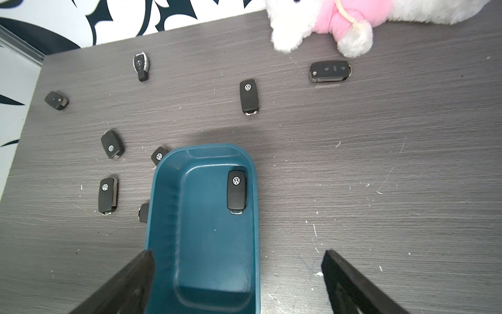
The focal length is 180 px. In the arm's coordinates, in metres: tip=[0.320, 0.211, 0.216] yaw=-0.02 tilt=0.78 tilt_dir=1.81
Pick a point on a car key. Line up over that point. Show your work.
Car key: at (326, 71)
Going straight down, the gripper lands at: (275, 228)
Error right in the picture ≈ 0.104 m
Error up in the picture ≈ 0.253 m
Picture right, in the arm's axes = (cos(yaw), sin(yaw)) = (cos(-0.02), sin(-0.02)) = (1.000, -0.020)
Picture up, in the arm's axes = (-sin(yaw), cos(yaw)) = (0.020, 1.000)
Move = error right × picture right + error up × picture up = 0.104 × (1.000, -0.020) + 0.253 × (0.020, 1.000) = (0.109, 0.251) m
New position = tip + move = (0.320, 0.211) + (0.109, 0.251) = (0.429, 0.462) m
Length of the move = √(0.109² + 0.251²) = 0.274 m
Lined up before the move (within 0.02 m)? 0.274 ≥ 0.02, so no
